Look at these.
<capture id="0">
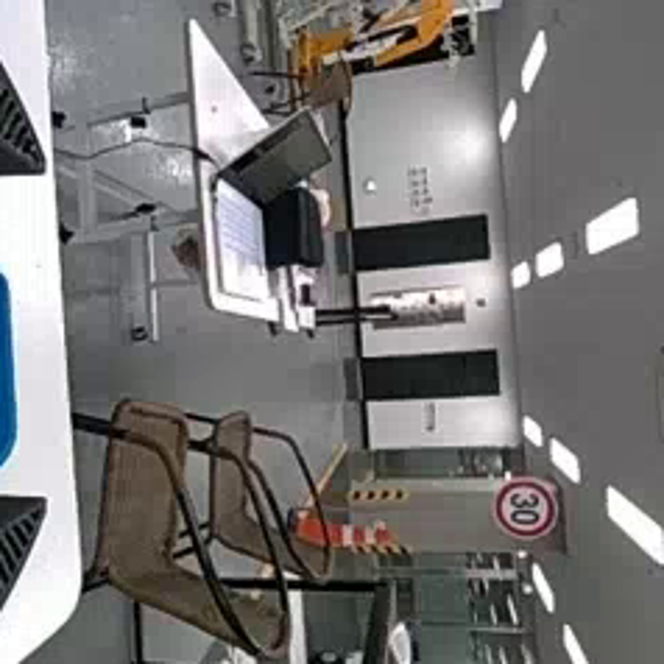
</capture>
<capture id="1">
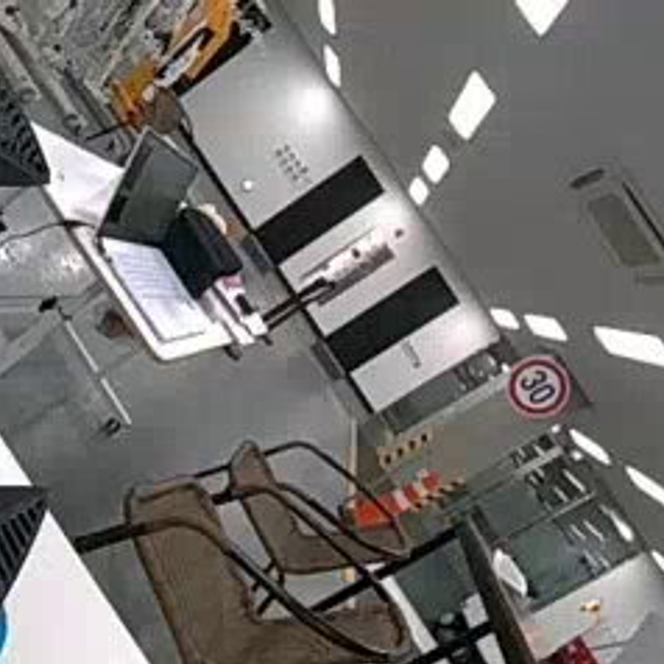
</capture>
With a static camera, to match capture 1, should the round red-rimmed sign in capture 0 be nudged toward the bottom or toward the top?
toward the top
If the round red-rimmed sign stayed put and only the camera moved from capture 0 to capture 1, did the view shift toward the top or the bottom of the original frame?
the bottom
